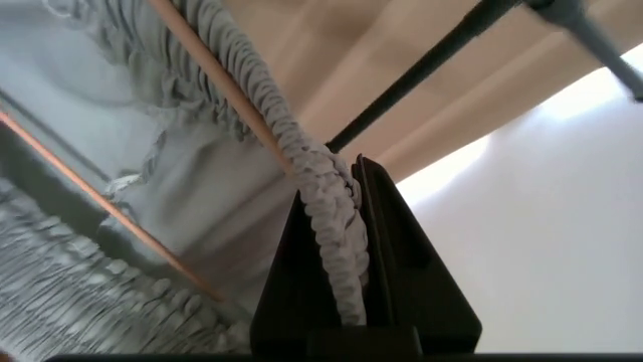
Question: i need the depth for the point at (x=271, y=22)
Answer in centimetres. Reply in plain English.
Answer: Looking through the camera, the point at (x=271, y=22) is about 61.4 cm away.

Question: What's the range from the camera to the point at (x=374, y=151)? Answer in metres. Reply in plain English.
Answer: The range from the camera to the point at (x=374, y=151) is 1.119 m.

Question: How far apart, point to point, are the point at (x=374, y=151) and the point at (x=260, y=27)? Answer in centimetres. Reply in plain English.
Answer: distance from the point at (x=374, y=151) to the point at (x=260, y=27) is roughly 61.1 cm

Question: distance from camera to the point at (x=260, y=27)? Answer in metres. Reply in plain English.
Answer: Seen from the camera, the point at (x=260, y=27) lies at a depth of 0.622 m.

